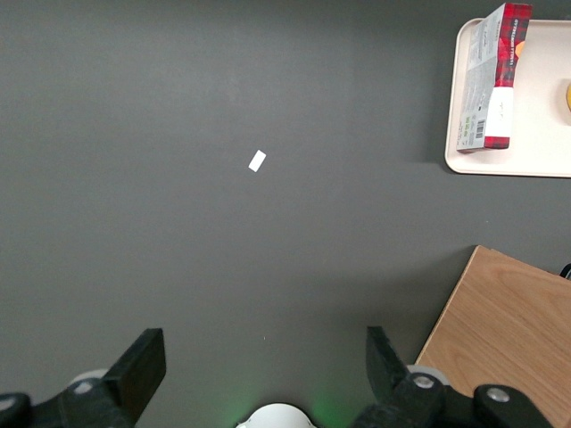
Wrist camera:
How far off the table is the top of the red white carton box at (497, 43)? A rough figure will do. Its top is 4 in up.
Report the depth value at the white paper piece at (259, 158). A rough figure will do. The depth is 25 in.
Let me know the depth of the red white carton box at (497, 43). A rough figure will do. Its depth is about 20 in.
